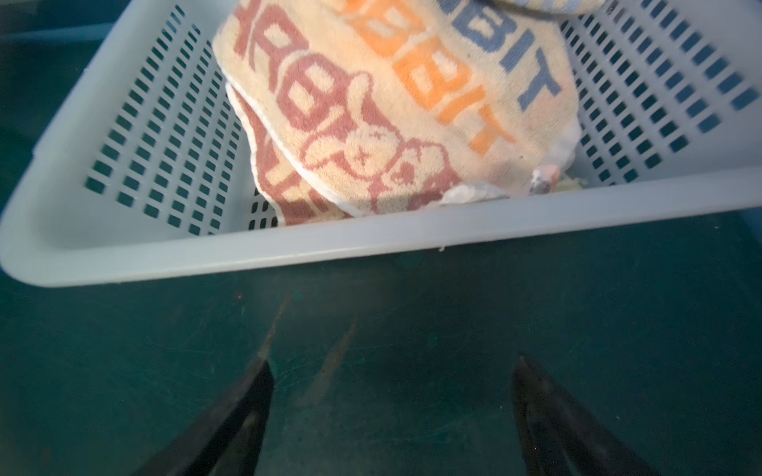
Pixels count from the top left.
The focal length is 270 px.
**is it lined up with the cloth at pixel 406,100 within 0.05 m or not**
No

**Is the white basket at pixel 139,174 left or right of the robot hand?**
left

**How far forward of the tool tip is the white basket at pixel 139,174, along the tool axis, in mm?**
87

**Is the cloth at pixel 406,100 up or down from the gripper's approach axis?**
up

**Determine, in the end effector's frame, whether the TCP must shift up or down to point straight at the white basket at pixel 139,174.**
up

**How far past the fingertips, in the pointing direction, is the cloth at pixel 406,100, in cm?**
11.5

